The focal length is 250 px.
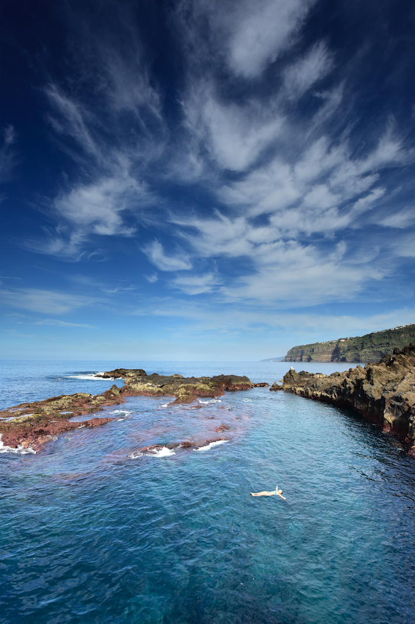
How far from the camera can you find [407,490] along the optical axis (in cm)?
1911

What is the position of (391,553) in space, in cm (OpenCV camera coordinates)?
(960, 1258, 1298)

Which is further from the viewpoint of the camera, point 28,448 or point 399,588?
point 28,448

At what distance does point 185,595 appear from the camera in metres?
10.5

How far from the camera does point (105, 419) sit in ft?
125

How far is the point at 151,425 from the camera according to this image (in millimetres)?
35406

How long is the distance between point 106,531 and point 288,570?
9.82 metres

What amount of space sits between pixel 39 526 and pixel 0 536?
5.85 ft

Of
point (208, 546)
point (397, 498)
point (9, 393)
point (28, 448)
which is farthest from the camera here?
point (9, 393)

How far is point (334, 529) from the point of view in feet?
47.9

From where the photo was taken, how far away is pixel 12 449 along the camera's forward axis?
86.4ft

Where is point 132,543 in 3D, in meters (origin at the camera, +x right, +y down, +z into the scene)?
(-4.02, 12.35, 13.33)

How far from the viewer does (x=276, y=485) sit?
64.1ft

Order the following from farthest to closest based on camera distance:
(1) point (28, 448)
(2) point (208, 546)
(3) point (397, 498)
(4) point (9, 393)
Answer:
(4) point (9, 393) > (1) point (28, 448) > (3) point (397, 498) > (2) point (208, 546)

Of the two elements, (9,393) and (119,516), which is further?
(9,393)

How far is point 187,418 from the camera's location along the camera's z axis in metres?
39.6

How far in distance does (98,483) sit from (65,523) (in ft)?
16.0

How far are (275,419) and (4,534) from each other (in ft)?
118

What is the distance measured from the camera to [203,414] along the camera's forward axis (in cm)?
4309

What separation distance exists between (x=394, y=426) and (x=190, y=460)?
27856 millimetres

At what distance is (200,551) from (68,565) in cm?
628

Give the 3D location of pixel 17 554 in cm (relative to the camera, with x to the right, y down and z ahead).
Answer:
(-942, 1202, 1234)
